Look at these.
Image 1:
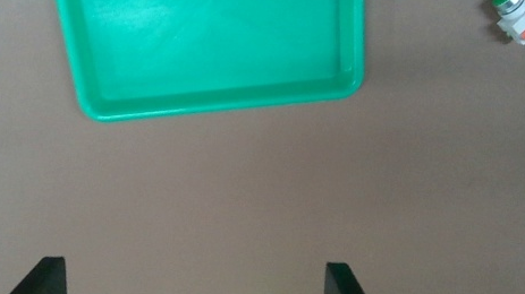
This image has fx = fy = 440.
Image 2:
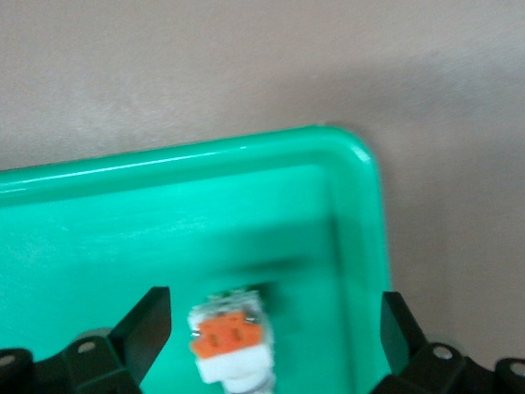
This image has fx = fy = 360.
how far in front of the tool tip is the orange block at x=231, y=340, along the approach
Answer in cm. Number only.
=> 1.2
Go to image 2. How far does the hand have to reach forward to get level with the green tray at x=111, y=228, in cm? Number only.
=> 3.6
